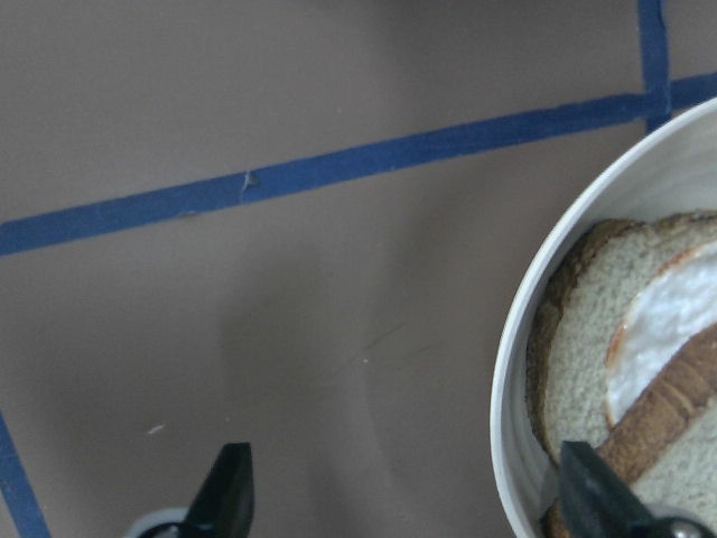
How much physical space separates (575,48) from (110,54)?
137 mm

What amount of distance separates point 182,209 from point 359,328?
0.222 feet

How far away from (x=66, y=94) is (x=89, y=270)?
5.1cm

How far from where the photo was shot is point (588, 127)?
6.54 inches

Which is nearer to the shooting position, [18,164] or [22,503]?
[18,164]

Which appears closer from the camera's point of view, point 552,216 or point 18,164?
point 18,164

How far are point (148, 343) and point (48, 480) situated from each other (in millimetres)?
60

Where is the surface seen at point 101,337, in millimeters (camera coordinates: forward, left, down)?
(163, 82, 22)

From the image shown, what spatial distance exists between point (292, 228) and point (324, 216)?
0.034 ft

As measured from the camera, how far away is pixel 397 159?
16.1 centimetres

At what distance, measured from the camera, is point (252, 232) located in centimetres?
16.1

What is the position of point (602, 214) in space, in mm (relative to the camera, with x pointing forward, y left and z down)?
(163, -75, -17)

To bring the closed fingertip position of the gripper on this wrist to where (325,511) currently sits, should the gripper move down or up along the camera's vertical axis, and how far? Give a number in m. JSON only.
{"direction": "down", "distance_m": 0.030}

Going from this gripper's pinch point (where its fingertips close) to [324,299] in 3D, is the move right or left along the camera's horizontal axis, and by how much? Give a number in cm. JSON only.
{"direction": "left", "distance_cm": 2.5}

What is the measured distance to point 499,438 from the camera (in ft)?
0.548

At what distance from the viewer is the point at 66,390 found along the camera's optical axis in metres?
0.165

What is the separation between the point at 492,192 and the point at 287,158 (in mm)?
66

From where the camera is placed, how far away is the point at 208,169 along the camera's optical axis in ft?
0.508

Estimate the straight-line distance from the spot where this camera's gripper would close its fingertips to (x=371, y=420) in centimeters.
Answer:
2.4

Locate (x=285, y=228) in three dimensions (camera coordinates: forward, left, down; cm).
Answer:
(16.2, 2.4, -1.3)

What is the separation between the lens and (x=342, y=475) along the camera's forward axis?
7.31 inches

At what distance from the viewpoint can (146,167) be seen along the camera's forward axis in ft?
0.500

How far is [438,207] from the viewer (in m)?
0.166

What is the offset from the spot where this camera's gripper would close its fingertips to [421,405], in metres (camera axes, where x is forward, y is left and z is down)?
(0.022, -0.009, -0.010)
